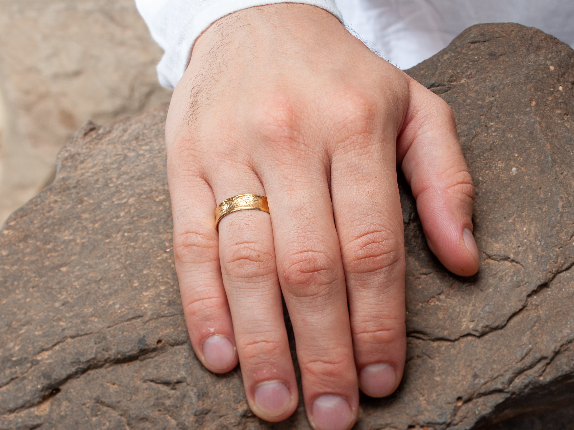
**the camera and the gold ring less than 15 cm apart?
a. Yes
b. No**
b. No

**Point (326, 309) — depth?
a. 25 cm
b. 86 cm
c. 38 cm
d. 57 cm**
a. 25 cm

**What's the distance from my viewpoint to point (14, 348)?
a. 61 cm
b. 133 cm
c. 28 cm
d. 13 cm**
c. 28 cm

